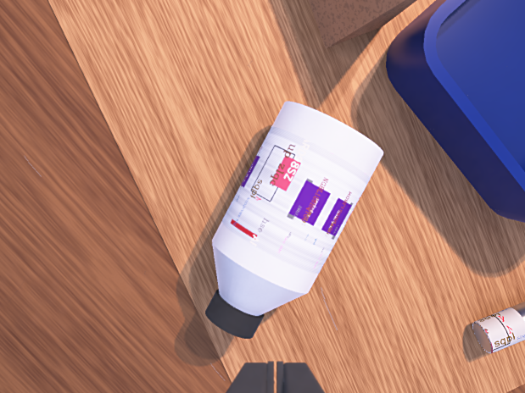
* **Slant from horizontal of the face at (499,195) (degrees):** 90 deg
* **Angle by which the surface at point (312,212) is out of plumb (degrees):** 80 deg
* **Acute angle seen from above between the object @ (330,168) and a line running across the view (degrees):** 62 deg
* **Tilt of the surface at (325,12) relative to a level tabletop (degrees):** 69 deg
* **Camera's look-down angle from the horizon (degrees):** 82 deg
